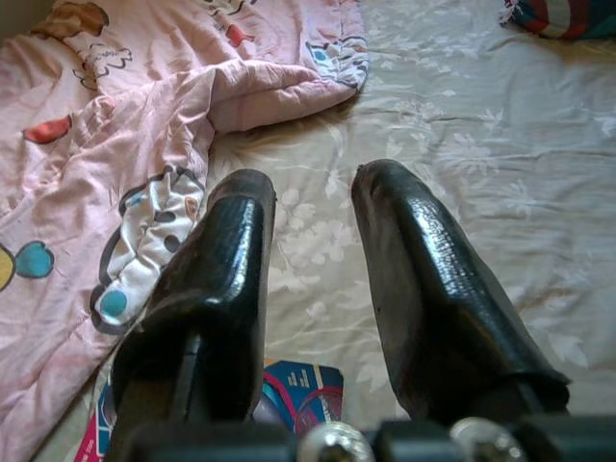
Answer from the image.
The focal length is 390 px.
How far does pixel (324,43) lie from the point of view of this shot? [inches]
29.0 inches.
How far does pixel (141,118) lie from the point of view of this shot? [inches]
19.6 inches.
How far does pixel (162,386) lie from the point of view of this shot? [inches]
2.6 inches.
